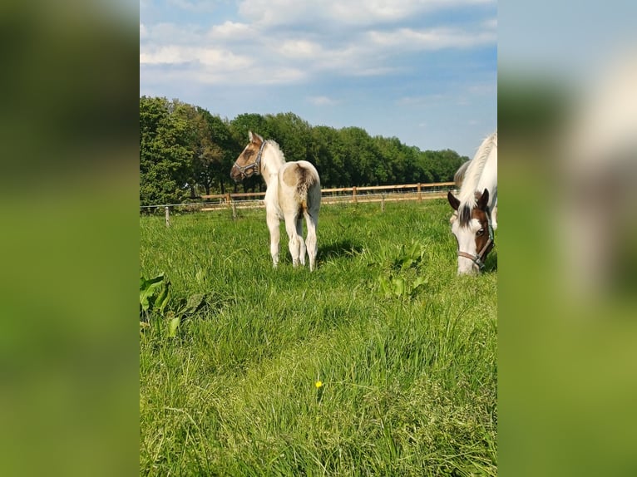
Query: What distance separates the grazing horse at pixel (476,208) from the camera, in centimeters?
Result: 441.0 centimeters.
